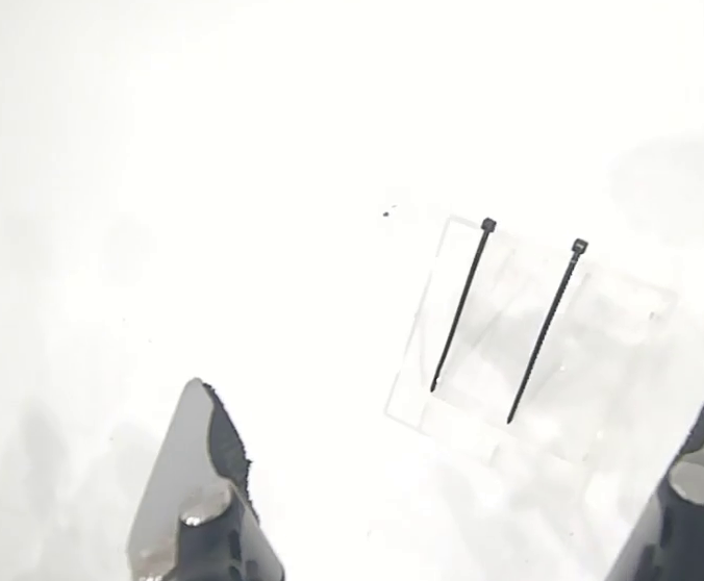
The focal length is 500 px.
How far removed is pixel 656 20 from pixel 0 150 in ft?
1.448

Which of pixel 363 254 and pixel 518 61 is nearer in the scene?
pixel 518 61

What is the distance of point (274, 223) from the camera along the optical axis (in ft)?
0.939

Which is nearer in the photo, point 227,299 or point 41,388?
point 227,299

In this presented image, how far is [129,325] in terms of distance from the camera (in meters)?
0.360

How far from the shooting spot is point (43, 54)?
1.282 feet

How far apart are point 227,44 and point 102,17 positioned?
10.4cm

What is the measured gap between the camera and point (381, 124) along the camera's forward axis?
0.805 ft

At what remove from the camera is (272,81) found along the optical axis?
0.283 meters

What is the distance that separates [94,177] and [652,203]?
13.63 inches

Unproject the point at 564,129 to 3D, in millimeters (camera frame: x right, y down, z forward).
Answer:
(93, -68, 195)

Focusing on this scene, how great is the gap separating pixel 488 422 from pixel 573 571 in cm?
8.3

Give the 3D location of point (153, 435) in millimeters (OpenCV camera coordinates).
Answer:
(-132, 104, 353)

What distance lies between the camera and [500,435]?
21.3 centimetres

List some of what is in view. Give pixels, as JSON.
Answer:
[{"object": "clear film", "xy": [620, 304]}, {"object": "black zip tie", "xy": [462, 304]}]

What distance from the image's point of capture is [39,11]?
390mm

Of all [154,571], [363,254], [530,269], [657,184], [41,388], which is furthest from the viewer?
[41,388]

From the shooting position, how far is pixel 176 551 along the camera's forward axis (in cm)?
7.4
